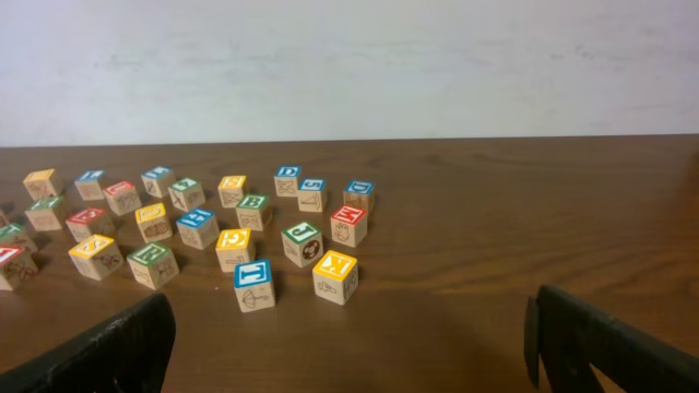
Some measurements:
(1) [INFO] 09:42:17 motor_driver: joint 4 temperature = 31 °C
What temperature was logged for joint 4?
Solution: The log gives joint 4's temperature as 31 °C.
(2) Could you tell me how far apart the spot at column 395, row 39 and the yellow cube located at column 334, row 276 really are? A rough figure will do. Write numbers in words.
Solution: thirty-nine centimetres
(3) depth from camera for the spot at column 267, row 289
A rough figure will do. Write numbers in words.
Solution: thirty centimetres
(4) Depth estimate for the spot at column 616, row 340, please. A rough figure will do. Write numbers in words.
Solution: six centimetres
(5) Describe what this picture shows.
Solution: Many wooden alphabet blocks with coloured tops are spread over a dark wooden table in front of a pale wall, with dark gripper fingers at the lower corners.
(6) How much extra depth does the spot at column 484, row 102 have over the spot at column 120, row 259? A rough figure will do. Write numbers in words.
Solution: twenty-one centimetres
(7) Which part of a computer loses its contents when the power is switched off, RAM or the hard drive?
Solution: RAM
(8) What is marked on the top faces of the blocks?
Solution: The top faces have pale letters on coloured backgrounds.
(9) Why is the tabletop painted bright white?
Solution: It isn't; it's dark brown.
